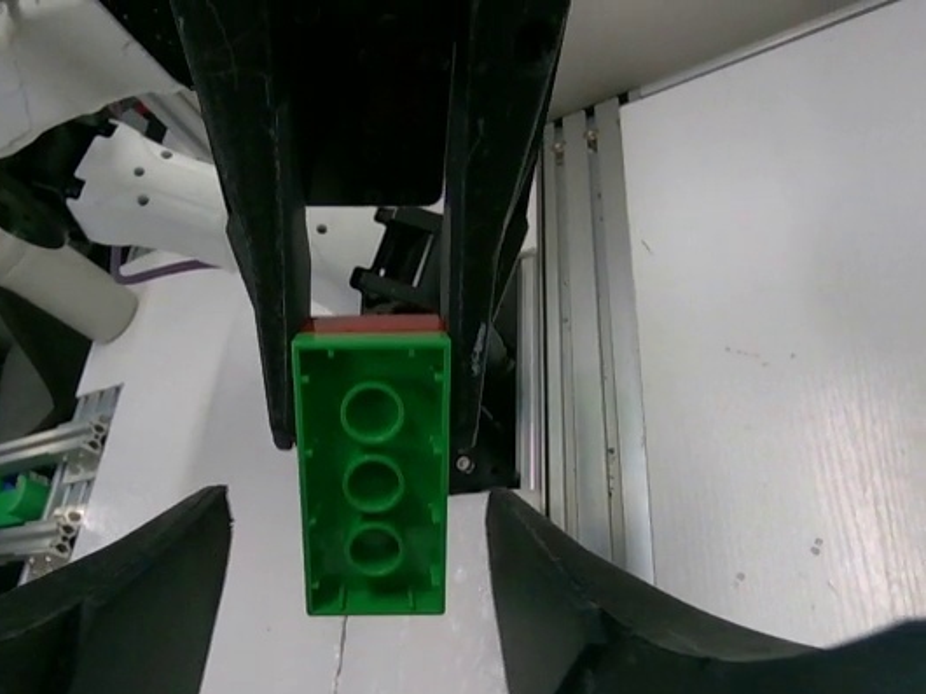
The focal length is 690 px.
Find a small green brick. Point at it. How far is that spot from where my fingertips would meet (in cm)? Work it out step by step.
Where the fingertips would meet: at (355, 502), depth ~ 14.9 cm
Small green brick: at (373, 392), depth ~ 14.1 cm
Forward = object depth - fingertip depth = 14.1 - 14.9 = -0.8 cm
Right of the fingertips ~ 0.4 cm
Down from the fingertips ~ -2.4 cm
Straight-line distance = sqrt(forward**2 + right**2 + down**2) = sqrt((-0.8)**2 + 0.4**2 + (-2.4)**2) = 2.6 cm
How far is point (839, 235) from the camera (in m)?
0.426
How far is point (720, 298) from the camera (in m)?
0.451
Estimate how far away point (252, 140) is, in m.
0.135
